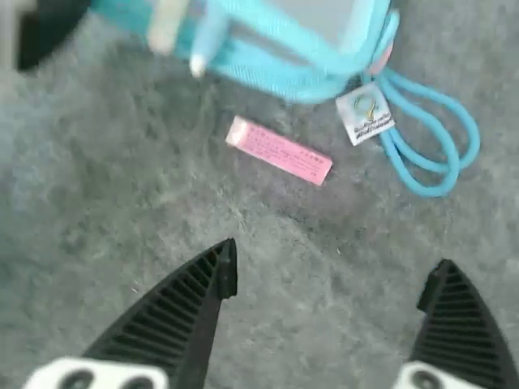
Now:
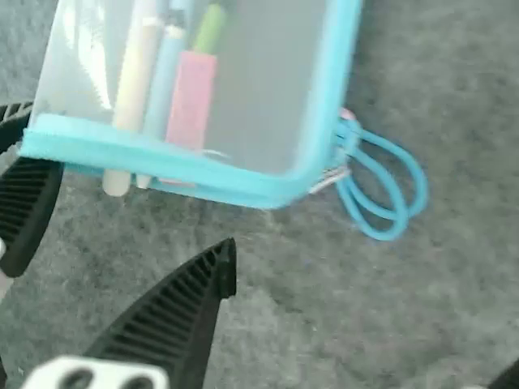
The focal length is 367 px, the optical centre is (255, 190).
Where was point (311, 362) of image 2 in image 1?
[328, 312]
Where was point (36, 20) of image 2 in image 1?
out of view
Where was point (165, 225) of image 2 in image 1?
[175, 132]
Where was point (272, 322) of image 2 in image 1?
[287, 257]
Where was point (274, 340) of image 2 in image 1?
[287, 281]
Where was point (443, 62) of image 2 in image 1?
out of view
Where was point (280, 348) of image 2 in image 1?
[294, 291]
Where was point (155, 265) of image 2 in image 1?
[159, 178]
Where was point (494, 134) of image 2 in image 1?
out of view
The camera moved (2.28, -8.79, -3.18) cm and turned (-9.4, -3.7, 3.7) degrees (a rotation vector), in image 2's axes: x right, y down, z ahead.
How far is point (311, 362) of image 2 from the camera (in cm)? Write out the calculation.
Same point in image 1: (328, 312)
Lens distortion: small
With the camera's turn undone = (328, 312) rotated by (9.4, 3.7, -3.7) degrees = (355, 244)
Shift in y = 244 - 362 = -118 px
Pixels from centre = 244 - 190 = 54 px
Depth = (focal length × move down - pixels from centre × move ahead) / shift = (367 × (-8.79) - 54 × (-3.18)) / (-118) = (-3225.93 - (-171.72)) / (-118) = -3054.21 / (-118) = 25.9 cm
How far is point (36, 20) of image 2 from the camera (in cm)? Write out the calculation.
Same point in image 1: out of view, so can't triangulate
Estimated depth ≈ 21.2 cm
